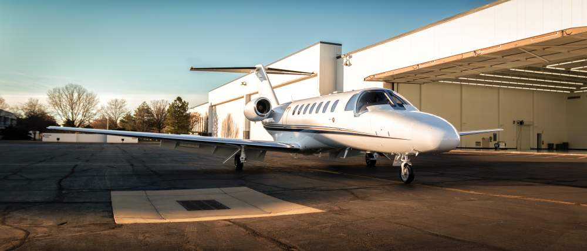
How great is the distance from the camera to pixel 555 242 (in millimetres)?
4238

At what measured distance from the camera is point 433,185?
9.86 metres

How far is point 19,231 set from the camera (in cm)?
448

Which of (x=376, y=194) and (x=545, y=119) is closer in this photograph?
(x=376, y=194)

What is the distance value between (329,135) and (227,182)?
423 cm

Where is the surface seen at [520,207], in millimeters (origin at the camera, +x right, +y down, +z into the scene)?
(3706, 1347, 6492)

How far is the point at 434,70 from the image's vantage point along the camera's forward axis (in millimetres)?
25781

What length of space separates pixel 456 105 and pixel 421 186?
33.2 meters

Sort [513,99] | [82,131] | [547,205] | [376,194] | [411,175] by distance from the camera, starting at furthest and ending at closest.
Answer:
[513,99] → [82,131] → [411,175] → [376,194] → [547,205]

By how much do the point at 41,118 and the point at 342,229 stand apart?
77.8 m

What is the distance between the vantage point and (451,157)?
24859mm

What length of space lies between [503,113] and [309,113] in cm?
3619

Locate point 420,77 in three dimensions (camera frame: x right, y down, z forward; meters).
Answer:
(9.19, -3.50, 28.75)

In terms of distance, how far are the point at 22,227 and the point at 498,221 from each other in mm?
5994

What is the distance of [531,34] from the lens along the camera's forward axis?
1881 cm

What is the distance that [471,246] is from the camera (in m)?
4.07

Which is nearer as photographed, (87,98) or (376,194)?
(376,194)

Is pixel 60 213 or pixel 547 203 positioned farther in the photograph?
pixel 547 203

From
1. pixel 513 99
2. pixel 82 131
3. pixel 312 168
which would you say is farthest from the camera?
pixel 513 99

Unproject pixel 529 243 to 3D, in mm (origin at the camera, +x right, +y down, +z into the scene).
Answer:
(2506, 1252, 4227)

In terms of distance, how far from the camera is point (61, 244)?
3986 mm

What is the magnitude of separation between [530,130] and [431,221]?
4700 cm

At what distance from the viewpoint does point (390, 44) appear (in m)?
28.0
